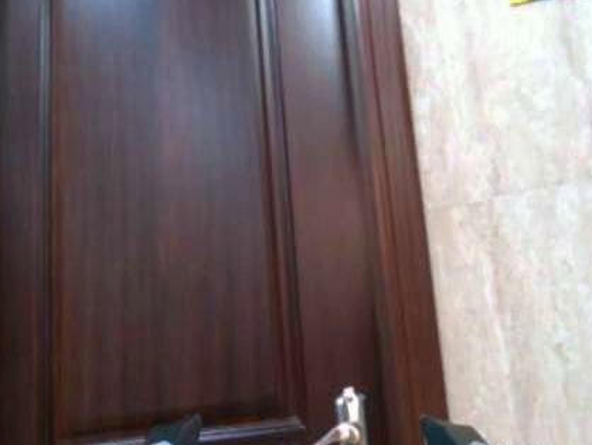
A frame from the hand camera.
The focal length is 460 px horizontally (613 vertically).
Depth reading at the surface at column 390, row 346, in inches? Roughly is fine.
The camera sees the surface at column 390, row 346 at a depth of 24 in.
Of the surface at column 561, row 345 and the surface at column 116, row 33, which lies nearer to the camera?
Measured from the camera, the closer of the surface at column 561, row 345 and the surface at column 116, row 33 is the surface at column 561, row 345.
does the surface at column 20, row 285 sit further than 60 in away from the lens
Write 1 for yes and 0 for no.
0
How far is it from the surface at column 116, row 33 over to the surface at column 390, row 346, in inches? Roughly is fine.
The segment joining the surface at column 116, row 33 and the surface at column 390, row 346 has a length of 25 in.
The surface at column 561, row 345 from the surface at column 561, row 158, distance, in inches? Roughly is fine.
Measured point to point, the surface at column 561, row 345 and the surface at column 561, row 158 are 8 in apart.
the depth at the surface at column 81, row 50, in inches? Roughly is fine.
From where the picture was taken, the surface at column 81, row 50 is about 34 in away.
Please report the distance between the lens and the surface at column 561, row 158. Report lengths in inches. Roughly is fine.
Measured from the camera, the surface at column 561, row 158 is 25 in away.
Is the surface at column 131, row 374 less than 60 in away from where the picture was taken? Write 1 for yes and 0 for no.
1
